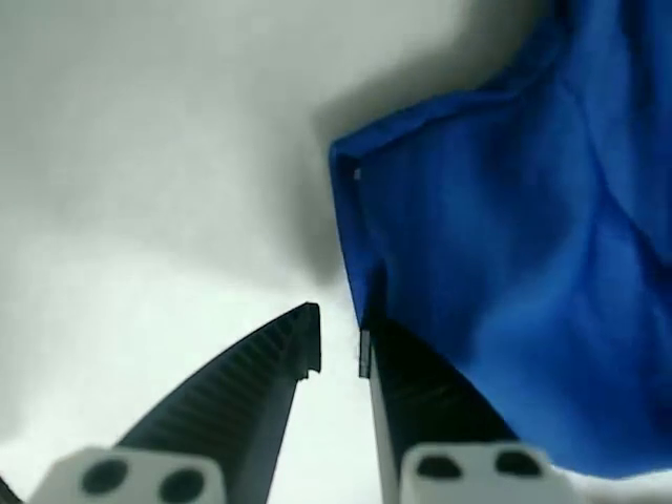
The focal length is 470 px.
Operator: In terms of distance from the camera, does the surface at (144, 86) exceed the surface at (120, 289)? Answer yes or no.
Robot: No
Operator: What's the distance from my viewpoint to the surface at (54, 119)?
Robot: Approx. 11.2 centimeters
Operator: Is the surface at (459, 419) farther from the camera than the blue shirt at (504, 263), or is it the other way around?
Robot: The blue shirt at (504, 263)
